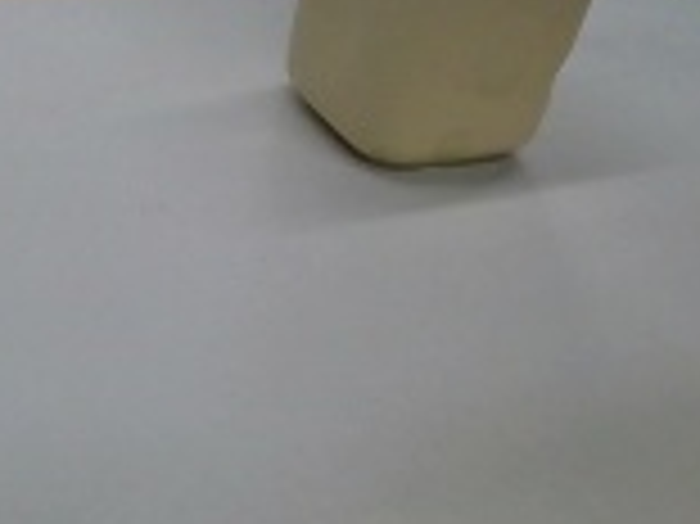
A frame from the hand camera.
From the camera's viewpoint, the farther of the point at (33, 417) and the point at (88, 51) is the point at (88, 51).
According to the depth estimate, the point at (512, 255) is 345 millimetres from the camera.
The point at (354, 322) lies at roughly 293 millimetres from the camera.
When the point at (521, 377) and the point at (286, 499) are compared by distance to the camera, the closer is the point at (286, 499).
